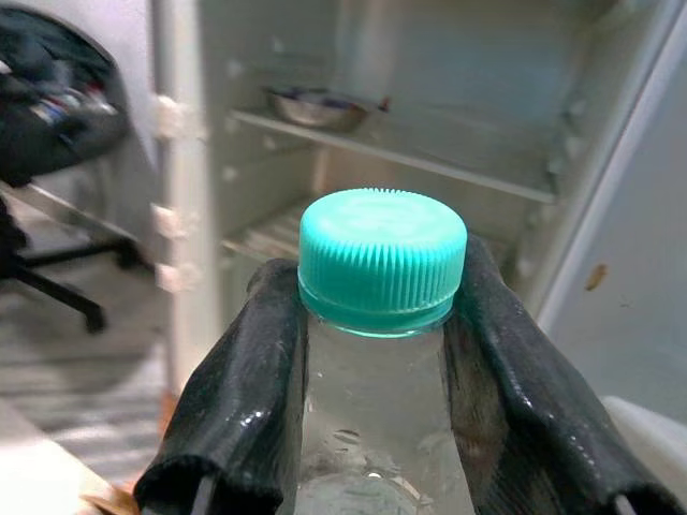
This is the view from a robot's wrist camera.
(1) width of the teal cap?
Solution: 0.027 meters
(2) Depth to the teal cap, please.
Solution: 0.064 meters
